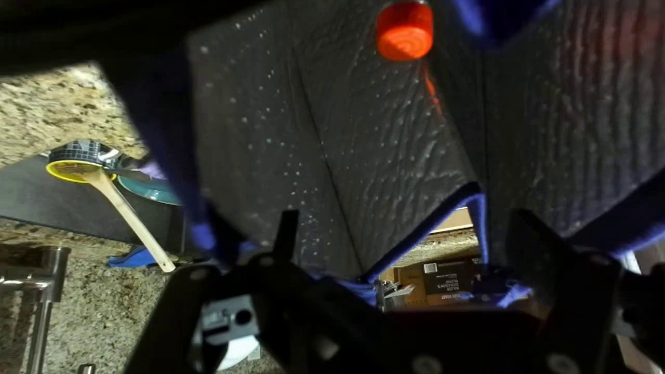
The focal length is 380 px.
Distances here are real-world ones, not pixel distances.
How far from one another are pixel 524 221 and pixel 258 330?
106 mm

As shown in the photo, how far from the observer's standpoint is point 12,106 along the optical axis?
13.41 inches

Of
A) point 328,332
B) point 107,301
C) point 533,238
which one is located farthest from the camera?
point 107,301

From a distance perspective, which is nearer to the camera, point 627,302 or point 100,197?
point 627,302

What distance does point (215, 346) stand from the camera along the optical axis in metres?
0.111

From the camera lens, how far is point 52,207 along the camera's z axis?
0.716m

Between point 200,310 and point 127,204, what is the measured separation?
69.8 cm

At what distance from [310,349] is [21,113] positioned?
39.4 centimetres

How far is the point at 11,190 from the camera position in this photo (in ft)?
2.158

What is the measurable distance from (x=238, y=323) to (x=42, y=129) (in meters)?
0.378

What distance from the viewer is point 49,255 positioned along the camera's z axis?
0.774 meters

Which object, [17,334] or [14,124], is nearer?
[14,124]

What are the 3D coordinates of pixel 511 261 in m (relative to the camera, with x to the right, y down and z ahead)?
(0.073, 0.031, 0.158)

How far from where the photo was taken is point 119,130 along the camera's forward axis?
1.244 ft

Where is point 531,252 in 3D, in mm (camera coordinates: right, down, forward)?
(73, 24, 142)

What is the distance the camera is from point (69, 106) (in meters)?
0.350

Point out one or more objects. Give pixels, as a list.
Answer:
- bag (353,135)
- bottle (406,32)

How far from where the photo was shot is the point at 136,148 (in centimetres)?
41.3
